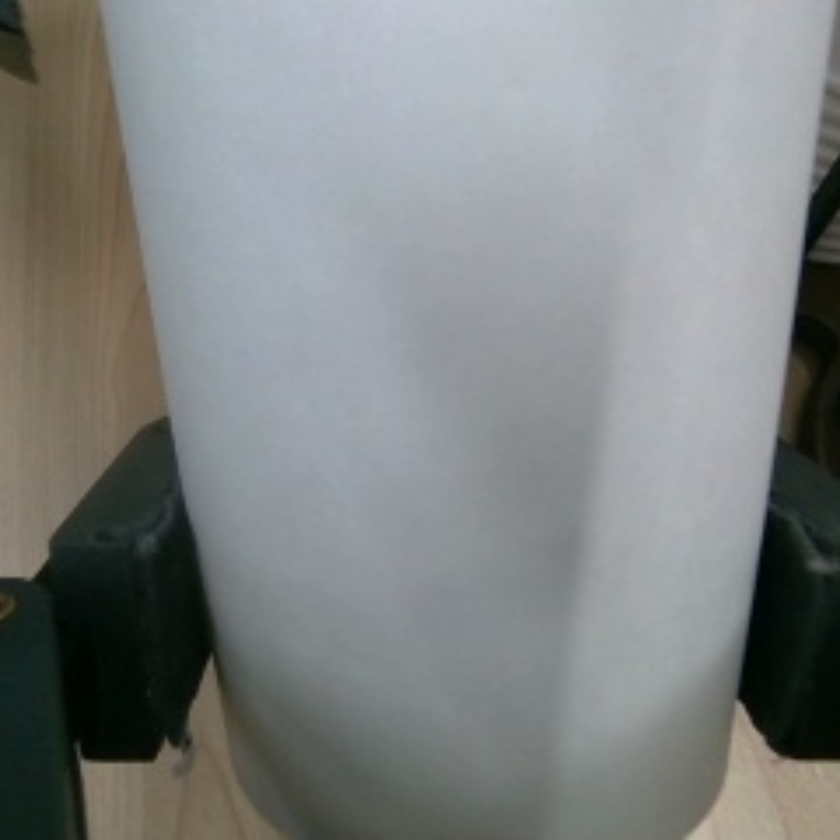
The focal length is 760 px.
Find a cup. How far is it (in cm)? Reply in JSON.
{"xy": [449, 421], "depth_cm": 5.6}
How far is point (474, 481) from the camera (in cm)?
5.8
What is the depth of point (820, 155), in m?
0.172
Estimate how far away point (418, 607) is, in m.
0.063
